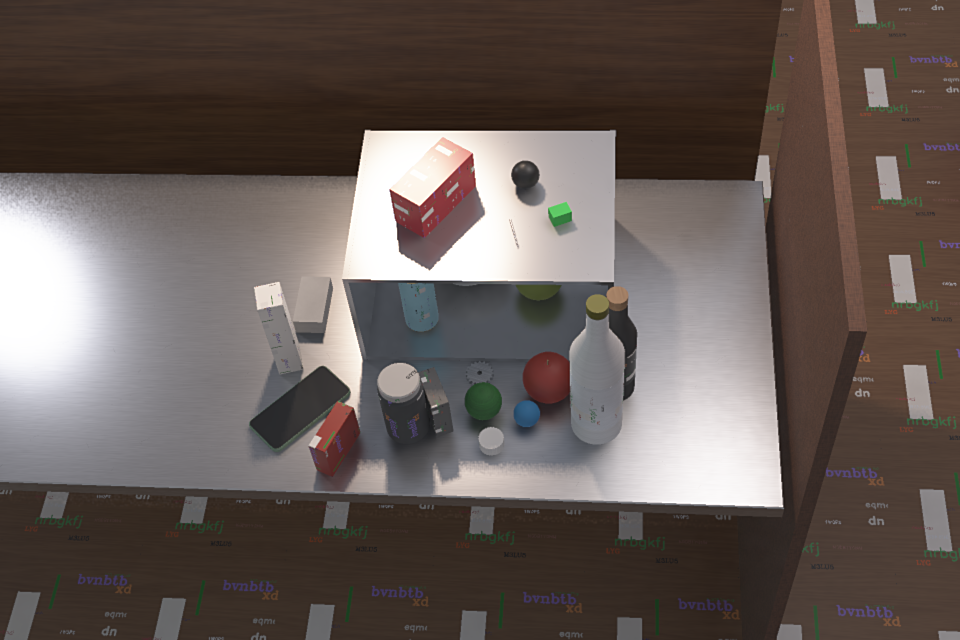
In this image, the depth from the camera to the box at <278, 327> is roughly one hundred ninety-eight centimetres.
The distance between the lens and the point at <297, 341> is two hundred seven centimetres.
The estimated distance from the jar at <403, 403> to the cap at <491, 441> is fifteen centimetres.
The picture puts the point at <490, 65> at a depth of two hundred twenty-seven centimetres.
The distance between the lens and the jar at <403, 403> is one hundred eighty-nine centimetres.
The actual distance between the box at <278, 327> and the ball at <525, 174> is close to forty-three centimetres.
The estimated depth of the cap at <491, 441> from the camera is one hundred ninety-six centimetres.
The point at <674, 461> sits one hundred ninety-four centimetres from the camera.
